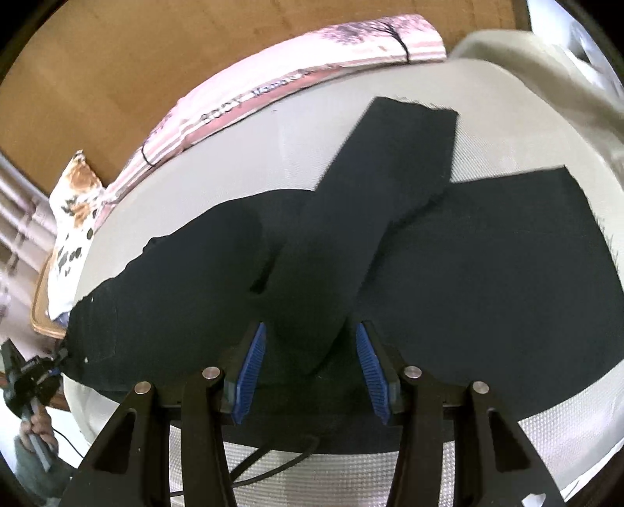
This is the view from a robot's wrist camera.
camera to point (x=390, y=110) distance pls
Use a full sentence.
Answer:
The camera is separated from point (x=390, y=110) by 22.1 centimeters.
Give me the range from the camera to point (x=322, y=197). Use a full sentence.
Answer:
The depth of point (x=322, y=197) is 17.8 centimeters.
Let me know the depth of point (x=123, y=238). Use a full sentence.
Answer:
The distance from the camera to point (x=123, y=238) is 40.0 centimeters.
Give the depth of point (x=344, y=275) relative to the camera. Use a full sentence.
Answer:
Seen from the camera, point (x=344, y=275) lies at a depth of 15.6 centimeters.
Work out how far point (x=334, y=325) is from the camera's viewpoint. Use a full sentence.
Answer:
The z-distance from the camera to point (x=334, y=325) is 14.9 centimeters.
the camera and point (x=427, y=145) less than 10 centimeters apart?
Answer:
nope
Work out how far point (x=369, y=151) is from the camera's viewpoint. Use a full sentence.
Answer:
In this image, the depth of point (x=369, y=151) is roughly 19.2 centimeters.
